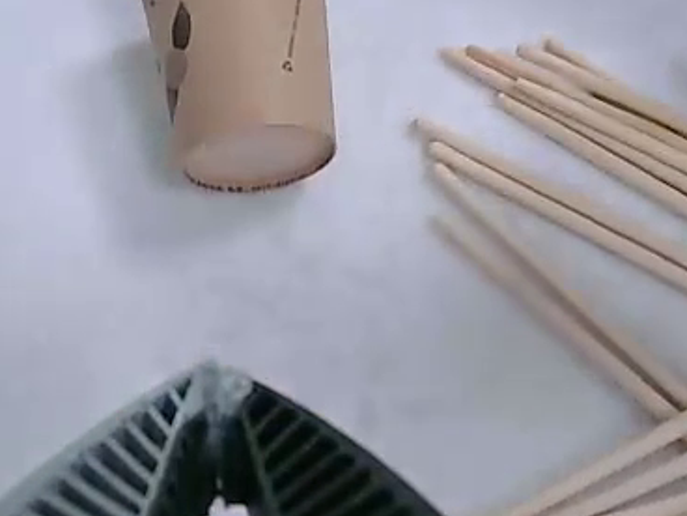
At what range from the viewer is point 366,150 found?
0.301 m

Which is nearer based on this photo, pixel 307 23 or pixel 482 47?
pixel 307 23

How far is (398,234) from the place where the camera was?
28.7cm

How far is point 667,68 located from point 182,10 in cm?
17.1

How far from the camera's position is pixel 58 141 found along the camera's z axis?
31.3 cm

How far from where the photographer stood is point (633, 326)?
270mm

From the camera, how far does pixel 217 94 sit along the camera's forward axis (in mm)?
248

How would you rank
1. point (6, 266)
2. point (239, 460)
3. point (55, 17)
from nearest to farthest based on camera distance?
point (239, 460) < point (6, 266) < point (55, 17)

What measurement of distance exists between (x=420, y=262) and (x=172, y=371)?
89 millimetres

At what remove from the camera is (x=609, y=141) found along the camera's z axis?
0.294m

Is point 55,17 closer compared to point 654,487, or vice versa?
point 654,487

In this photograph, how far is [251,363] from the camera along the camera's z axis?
10.71 inches

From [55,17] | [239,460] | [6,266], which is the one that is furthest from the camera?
[55,17]

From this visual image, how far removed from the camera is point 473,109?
305mm

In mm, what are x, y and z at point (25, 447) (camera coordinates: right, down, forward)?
(-102, 61, 265)

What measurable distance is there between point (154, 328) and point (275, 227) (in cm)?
5.4

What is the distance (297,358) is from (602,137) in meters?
0.127

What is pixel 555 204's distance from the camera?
0.285 meters

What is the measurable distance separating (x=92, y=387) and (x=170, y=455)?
175 millimetres

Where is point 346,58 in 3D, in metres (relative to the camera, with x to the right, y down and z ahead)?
(0.001, -0.075, 0.318)

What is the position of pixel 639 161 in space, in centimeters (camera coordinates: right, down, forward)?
(9.8, -3.2, 29.0)

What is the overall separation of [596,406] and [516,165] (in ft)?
0.275

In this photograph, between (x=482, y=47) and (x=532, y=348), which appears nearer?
(x=532, y=348)
